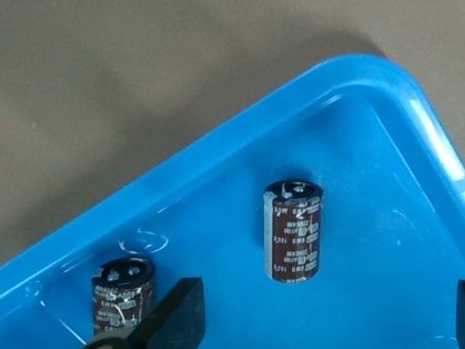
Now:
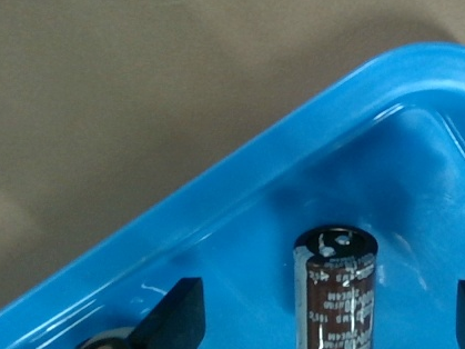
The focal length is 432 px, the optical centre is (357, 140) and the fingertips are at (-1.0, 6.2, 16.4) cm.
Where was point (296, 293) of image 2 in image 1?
[265, 224]
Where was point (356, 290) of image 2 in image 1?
[306, 221]
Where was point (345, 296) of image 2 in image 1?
[298, 224]
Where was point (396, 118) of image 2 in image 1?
[339, 104]
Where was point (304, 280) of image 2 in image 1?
[270, 214]
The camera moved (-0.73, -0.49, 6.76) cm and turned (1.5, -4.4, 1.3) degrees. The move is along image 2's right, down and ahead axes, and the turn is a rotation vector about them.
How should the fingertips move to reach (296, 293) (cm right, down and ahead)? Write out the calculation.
In image 1: (265, 224)
Lens distortion: small
With the camera's turn undone = (265, 224) rotated by (-1.5, 4.4, -1.3) degrees = (301, 236)
Disparity in y = 236 - 293 = -57 px
Pixels from centre = 236 - 140 = 96 px
Depth = (focal length × move down - pixels from centre × move ahead) / disparity = (432 × (-0.49) - 96 × 6.76) / (-57) = (-211.68 - 648.96) / (-57) = -860.64 / (-57) = 15.1 cm
Right of the camera = (x - centre x) × depth / focal length = (296 - 357) × 15.1 / 432 = -2.1 cm
Down from the camera = (y - centre y) × depth / focal length = (293 - 140) × 15.1 / 432 = 5.3 cm
Offset = (right, down, depth) - fingertips = (-2.1, 5.3, 15.1) - (-1.0, 6.2, 16.4) = (-1.1, -0.9, -1.3) cm
Between the fingers? yes
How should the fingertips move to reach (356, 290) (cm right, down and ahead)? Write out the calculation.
In image 1: (306, 221)
Lens distortion: small
With the camera's turn undone = (306, 221) rotated by (-1.5, 4.4, -1.3) degrees = (341, 233)
Disparity in y = 233 - 290 = -57 px
Pixels from centre = 233 - 140 = 93 px
Depth = (focal length × move down - pixels from centre × move ahead) / disparity = (432 × (-0.49) - 93 × 6.76) / (-57) = (-211.68 - 628.68) / (-57) = -840.36 / (-57) = 14.7 cm
Right of the camera = (x - centre x) × depth / focal length = (356 - 357) × 14.7 / 432 = 0.0 cm
Down from the camera = (y - centre y) × depth / focal length = (290 - 140) × 14.7 / 432 = 5.1 cm
Offset = (right, down, depth) - fingertips = (0.0, 5.1, 14.7) - (-1.0, 6.2, 16.4) = (1.0, -1.1, -1.7) cm
Between the fingers? maybe
